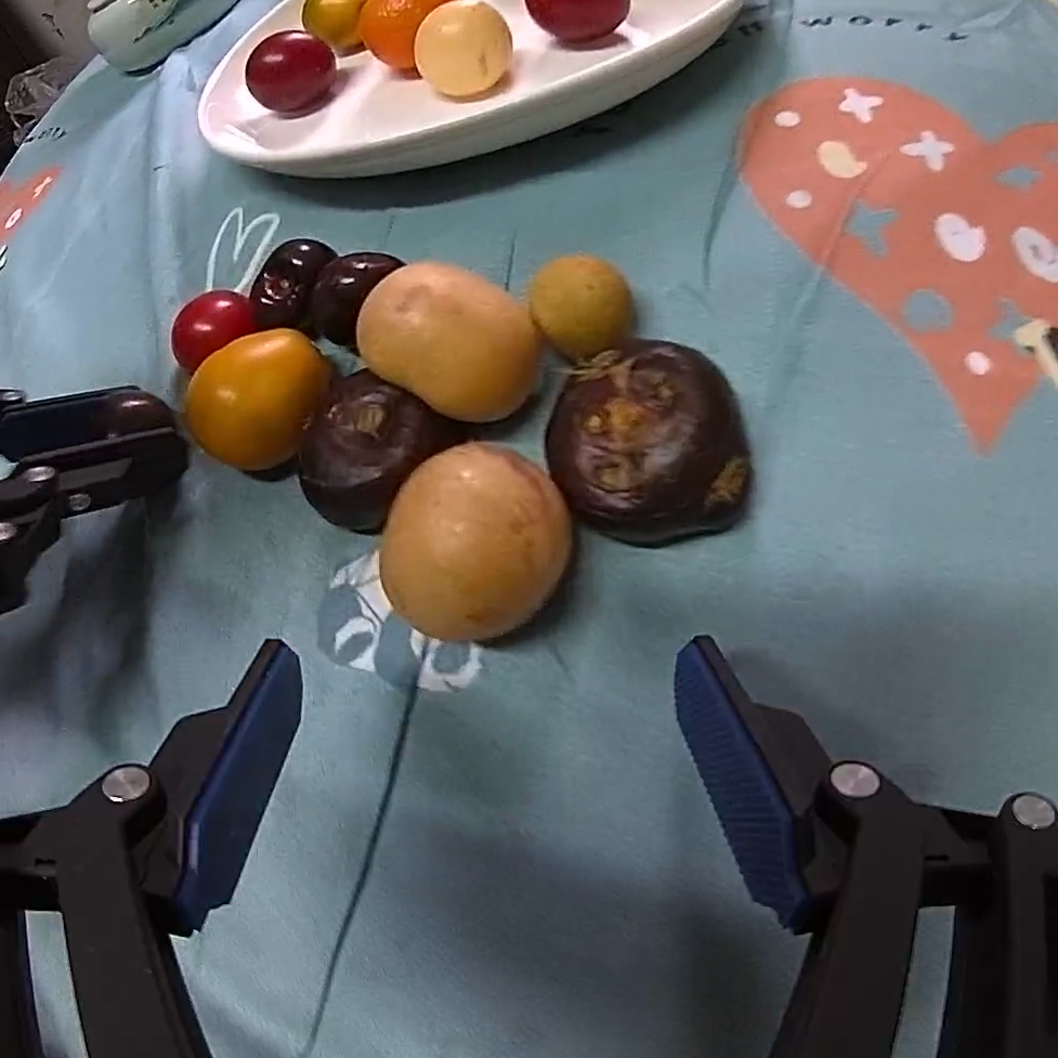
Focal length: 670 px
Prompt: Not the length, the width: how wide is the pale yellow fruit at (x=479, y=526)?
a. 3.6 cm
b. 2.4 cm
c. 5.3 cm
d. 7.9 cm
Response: a.

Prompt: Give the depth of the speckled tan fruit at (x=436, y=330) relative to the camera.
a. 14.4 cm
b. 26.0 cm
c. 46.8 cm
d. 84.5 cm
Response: a.

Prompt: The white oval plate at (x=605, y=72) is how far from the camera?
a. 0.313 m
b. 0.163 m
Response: b.

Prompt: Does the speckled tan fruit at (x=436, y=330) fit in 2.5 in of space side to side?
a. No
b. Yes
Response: b.

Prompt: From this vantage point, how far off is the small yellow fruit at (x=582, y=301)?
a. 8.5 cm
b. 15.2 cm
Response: b.

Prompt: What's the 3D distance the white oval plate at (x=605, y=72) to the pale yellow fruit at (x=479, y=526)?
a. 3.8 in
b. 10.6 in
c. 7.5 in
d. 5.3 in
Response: d.

